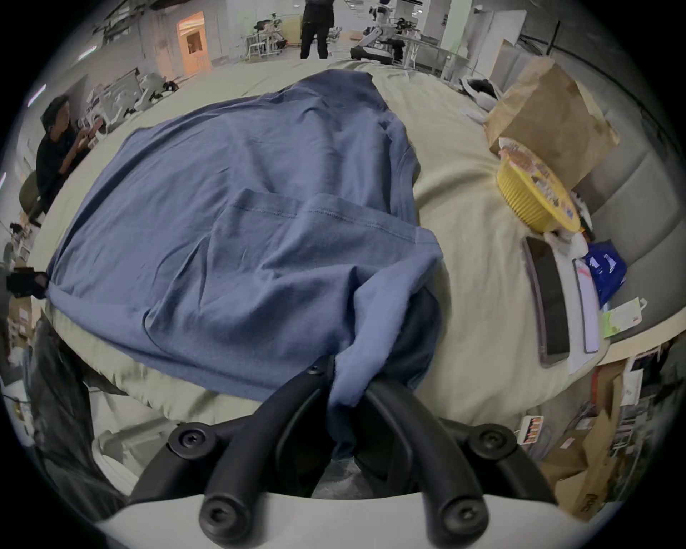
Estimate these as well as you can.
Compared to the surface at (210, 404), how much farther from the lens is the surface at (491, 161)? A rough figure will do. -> 147mm
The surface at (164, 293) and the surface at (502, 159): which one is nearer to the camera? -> the surface at (164, 293)
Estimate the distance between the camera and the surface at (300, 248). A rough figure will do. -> 143mm
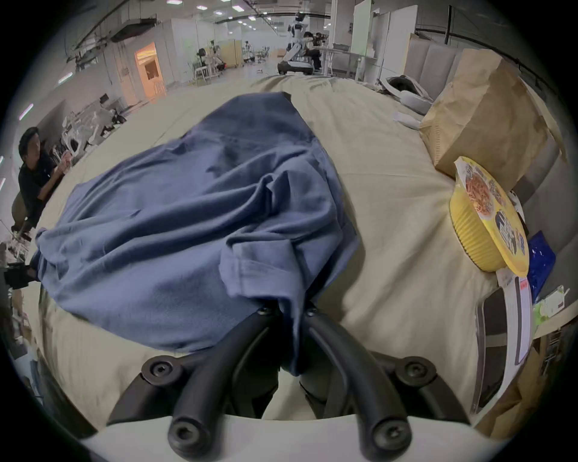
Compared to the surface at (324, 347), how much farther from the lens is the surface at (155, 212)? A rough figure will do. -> 77mm
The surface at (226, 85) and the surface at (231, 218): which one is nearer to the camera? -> the surface at (231, 218)
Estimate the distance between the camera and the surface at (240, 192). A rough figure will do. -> 146mm
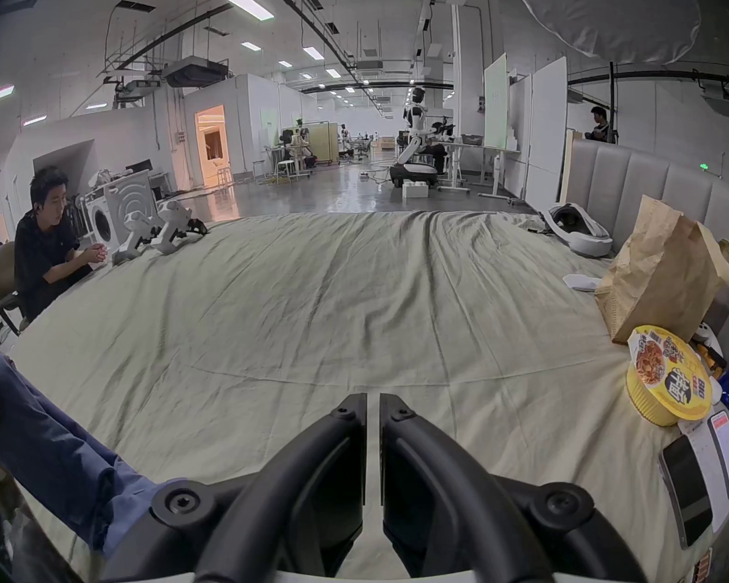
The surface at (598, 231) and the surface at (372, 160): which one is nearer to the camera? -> the surface at (598, 231)
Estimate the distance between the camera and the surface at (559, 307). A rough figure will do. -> 407mm
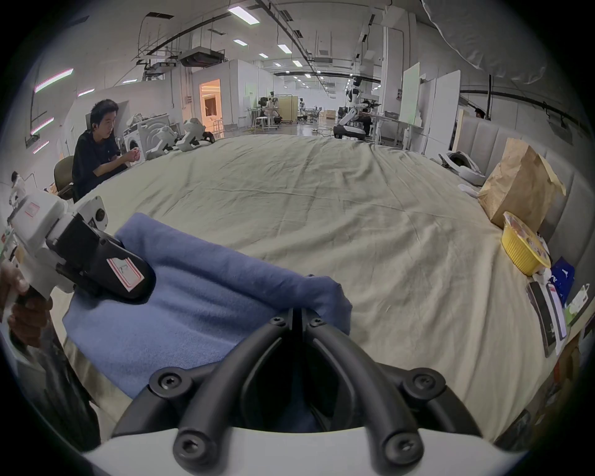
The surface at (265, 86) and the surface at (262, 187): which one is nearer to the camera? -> the surface at (262, 187)
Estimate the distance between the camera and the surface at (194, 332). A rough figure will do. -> 115mm
